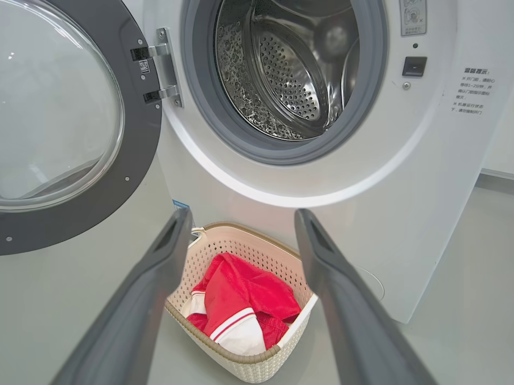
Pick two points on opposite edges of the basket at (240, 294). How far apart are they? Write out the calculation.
Actual size ≈ 24.1 cm
Edges: (210, 356), (269, 238)
Apparent size = √((269 − 210)² + (356 − 238)²) = 132 px
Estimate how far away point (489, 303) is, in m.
0.519
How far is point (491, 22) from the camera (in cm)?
22.9
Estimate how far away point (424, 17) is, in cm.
26.4
